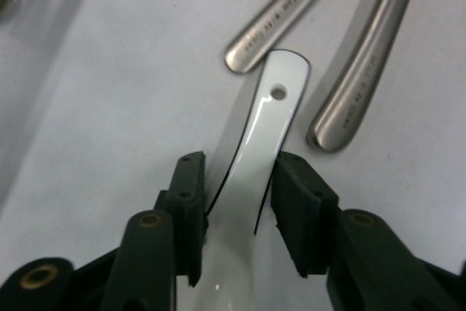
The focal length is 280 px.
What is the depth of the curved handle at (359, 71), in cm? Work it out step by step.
True size: about 1.3 cm
Opposite edges: (347, 65), (377, 81)
Size in pixels = sqrt((377 - 347)^2 + (81 - 65)^2) = 34 px
Distance from the camera = focal length * true size / size in pixels = 280 * 1.3 / 34 = 10.7 cm
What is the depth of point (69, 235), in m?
0.110
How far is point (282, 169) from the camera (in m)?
0.087
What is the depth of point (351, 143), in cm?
11.1
